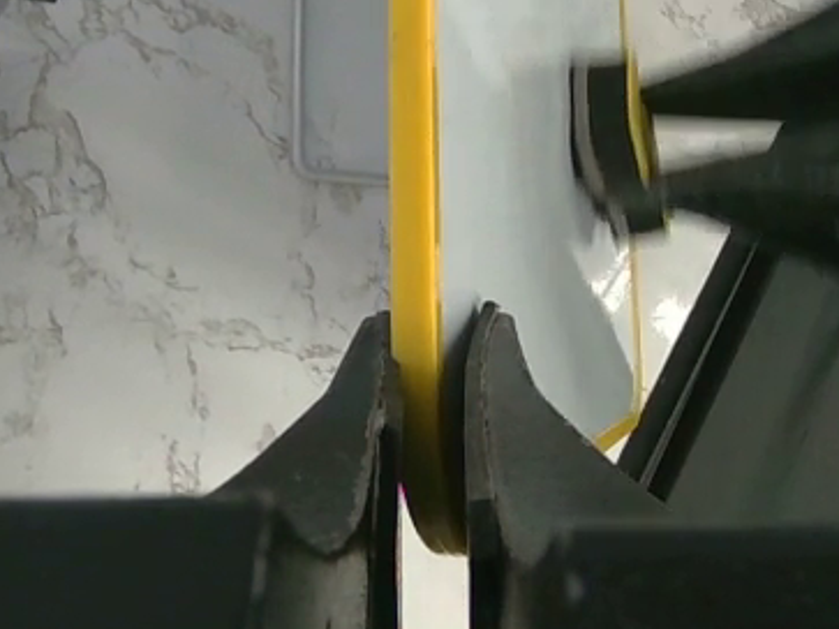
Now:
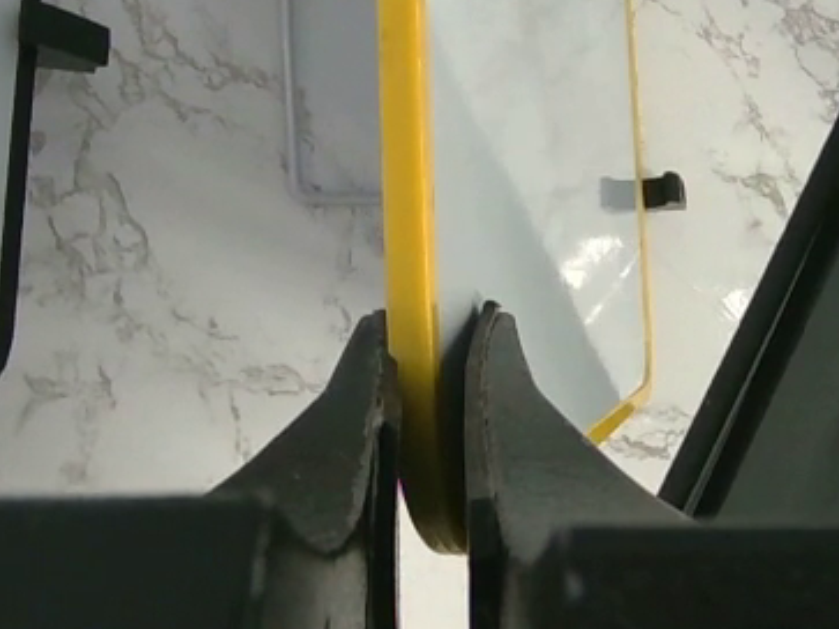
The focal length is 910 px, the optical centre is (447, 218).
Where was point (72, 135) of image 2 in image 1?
[28, 68]
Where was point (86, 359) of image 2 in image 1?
[36, 304]
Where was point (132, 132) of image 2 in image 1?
[93, 70]
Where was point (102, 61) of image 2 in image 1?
out of view
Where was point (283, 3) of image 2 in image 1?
out of view
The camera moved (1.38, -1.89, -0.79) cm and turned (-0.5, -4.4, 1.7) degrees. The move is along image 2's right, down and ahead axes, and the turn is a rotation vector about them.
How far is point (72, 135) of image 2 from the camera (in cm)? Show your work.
In image 1: (28, 68)
Lens distortion: small
Corrected for the turn = (28, 68) rotated by (0.5, 4.4, -1.7) degrees = (105, 76)
Shift in y = 76 - 135 = -59 px
Pixels from centre = 76 - 218 = -142 px
Depth = (focal length * move down - pixels from centre * move ahead) / shift = (910 * (-1.89) - (-142) * (-0.79)) / (-59) = (-1719.9 - 112.18) / (-59) = -1832.08 / (-59) = 31.1 cm
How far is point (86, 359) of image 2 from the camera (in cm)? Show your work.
In image 1: (36, 304)
Lens distortion: small
Corrected for the turn = (36, 304) rotated by (0.5, 4.4, -1.7) degrees = (120, 304)
Shift in y = 304 - 359 = -55 px
Pixels from centre = 304 - 218 = 86 px
Depth = (focal length * move down - pixels from centre * move ahead) / shift = (910 * (-1.89) - 86 * (-0.79)) / (-55) = (-1719.9 - (-67.94)) / (-55) = -1651.96 / (-55) = 30.0 cm
